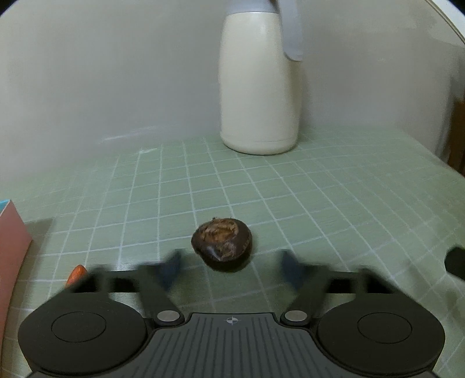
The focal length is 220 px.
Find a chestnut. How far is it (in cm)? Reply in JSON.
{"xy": [221, 246], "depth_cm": 14.4}
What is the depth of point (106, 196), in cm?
24.6
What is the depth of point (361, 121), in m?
0.465
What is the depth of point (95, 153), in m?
0.378
